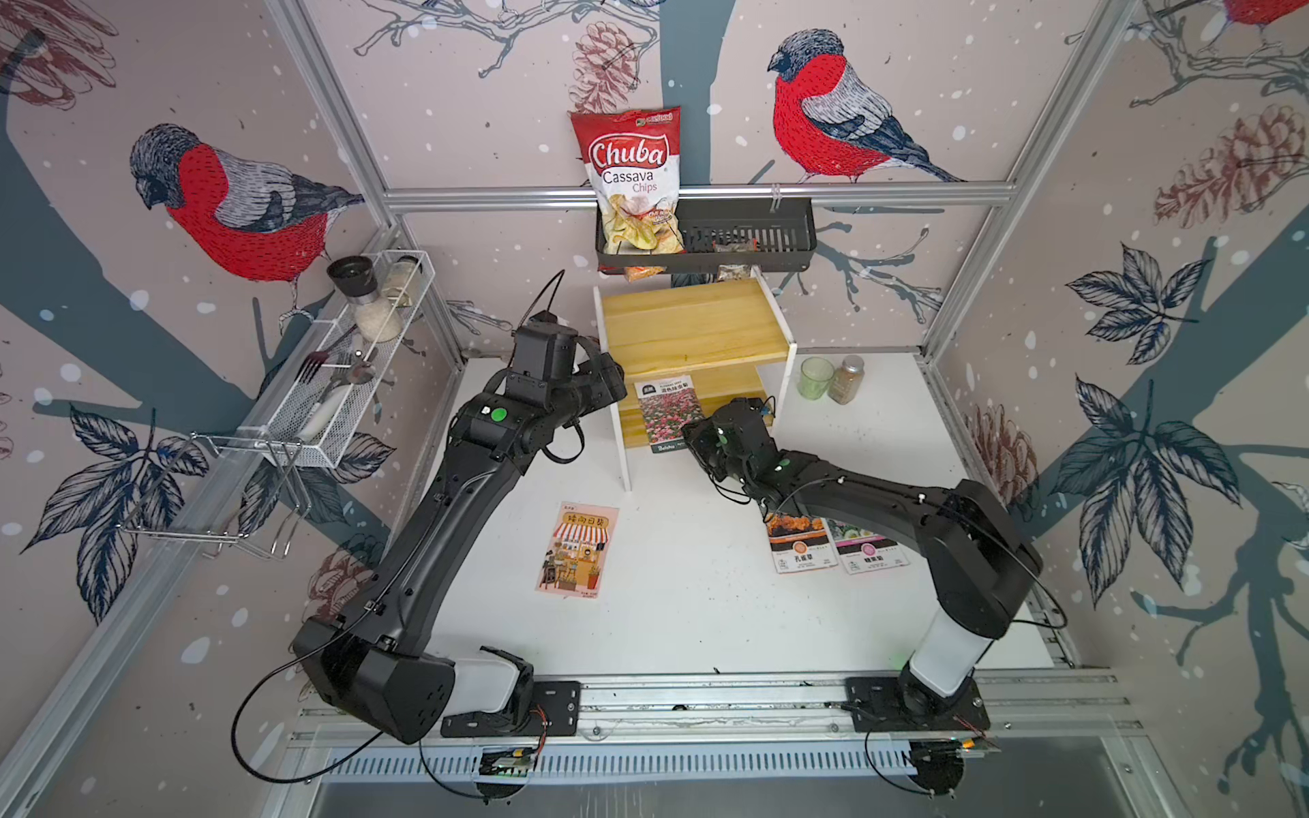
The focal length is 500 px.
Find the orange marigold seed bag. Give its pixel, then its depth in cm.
(798, 542), 92.1 cm
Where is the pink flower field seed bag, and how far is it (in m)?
(665, 405), 0.923 m
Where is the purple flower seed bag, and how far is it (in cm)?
(861, 550), 90.8 cm
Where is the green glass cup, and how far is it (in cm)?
(816, 373), 113.9 cm
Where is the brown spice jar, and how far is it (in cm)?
(846, 382), 107.3 cm
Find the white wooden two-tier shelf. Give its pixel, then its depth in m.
(733, 339), 0.792 m
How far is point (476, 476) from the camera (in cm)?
45.8
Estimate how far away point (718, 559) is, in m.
0.901
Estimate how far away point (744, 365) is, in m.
0.759
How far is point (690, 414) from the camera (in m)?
0.908
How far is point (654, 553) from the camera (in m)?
0.906
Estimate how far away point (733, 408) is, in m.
0.713
